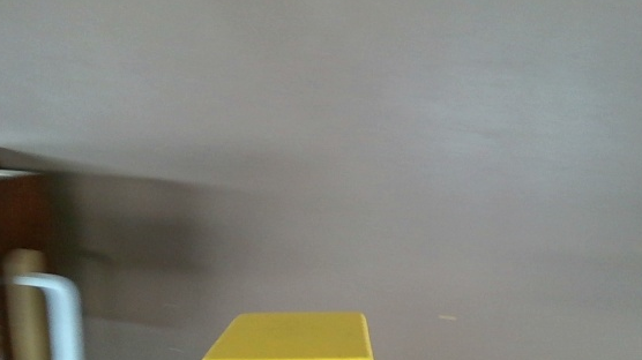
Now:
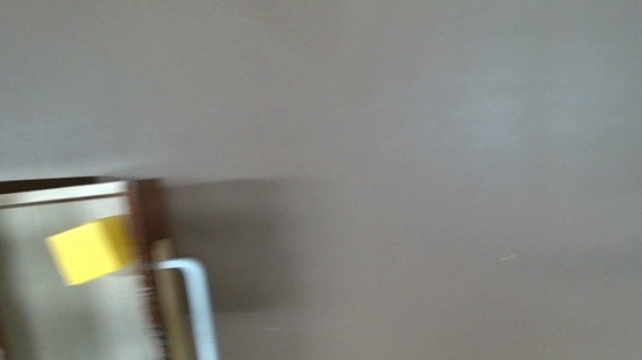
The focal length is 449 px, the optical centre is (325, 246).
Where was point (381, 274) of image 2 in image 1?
[305, 313]
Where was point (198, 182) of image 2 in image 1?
[112, 174]
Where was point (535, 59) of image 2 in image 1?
[519, 106]
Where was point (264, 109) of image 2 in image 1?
[200, 103]
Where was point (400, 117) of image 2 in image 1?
[354, 142]
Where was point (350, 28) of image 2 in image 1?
[313, 27]
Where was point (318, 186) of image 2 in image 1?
[248, 203]
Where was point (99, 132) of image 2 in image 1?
[2, 93]
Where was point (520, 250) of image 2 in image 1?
[463, 315]
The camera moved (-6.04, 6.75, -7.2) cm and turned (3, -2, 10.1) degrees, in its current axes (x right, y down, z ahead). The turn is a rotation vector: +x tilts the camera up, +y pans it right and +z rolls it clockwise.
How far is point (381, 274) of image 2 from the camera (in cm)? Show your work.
Match in image 1: (305, 313)
Lens distortion: small
Without the rotation = (305, 313) rotated by (-3, 2, -10.1) degrees = (335, 338)
Parallax in y = 338 - 274 = 64 px
Pixels from centre = 338 - 246 = 92 px
Depth = (focal length × move down - pixels from centre × move ahead) / parallax = (449 × 6.75 - 92 × (-7.2)) / 64 = (3030.75 - (-662.4)) / 64 = 3693.15 / 64 = 57.7 cm
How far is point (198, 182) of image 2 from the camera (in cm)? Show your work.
Match in image 1: (112, 174)
Lens distortion: small
Without the rotation = (112, 174) rotated by (-3, 2, -10.1) degrees = (125, 235)
Parallax in x = 125 - 198 = -73 px
Pixels from centre = 125 - 325 = -200 px
Depth = (focal length × move right - pixels from centre × move ahead) / parallax = (449 × (-6.04) - (-200) × (-7.2)) / (-73) = (-2711.96 - 1440) / (-73) = -4151.96 / (-73) = 56.9 cm
